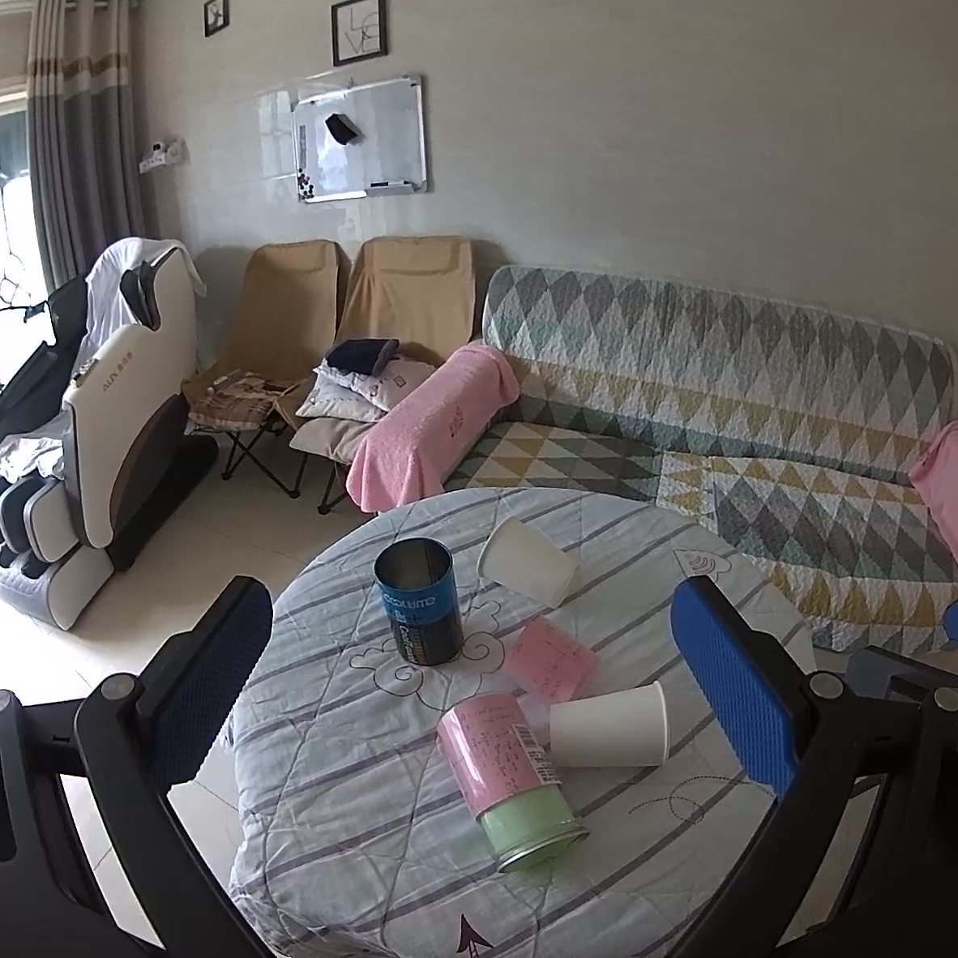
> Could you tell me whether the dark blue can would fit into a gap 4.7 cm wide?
no
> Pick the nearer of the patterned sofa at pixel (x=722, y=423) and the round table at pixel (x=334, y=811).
the round table
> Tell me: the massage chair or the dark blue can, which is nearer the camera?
the dark blue can
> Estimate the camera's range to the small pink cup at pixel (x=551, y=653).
37.0 cm
